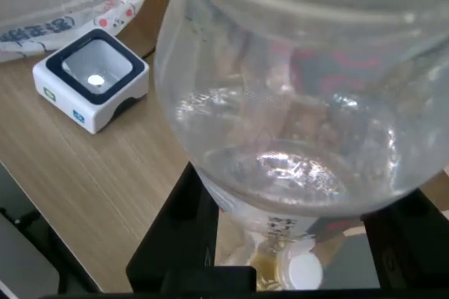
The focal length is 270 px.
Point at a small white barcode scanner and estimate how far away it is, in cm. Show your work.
Location: (91, 77)
Endpoints: (56, 106), (129, 50)
Size in pixels = sqrt((129 - 56)^2 + (106 - 50)^2) = 92 px
Real size: about 12.1 cm
Distance from the camera = focal length * real size / size in pixels = 270 * 12.1 / 92 = 35.5 cm
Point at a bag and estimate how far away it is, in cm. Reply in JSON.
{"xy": [39, 24], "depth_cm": 39.9}
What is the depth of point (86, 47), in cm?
35.6
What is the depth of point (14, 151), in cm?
33.1
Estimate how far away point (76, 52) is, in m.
0.350
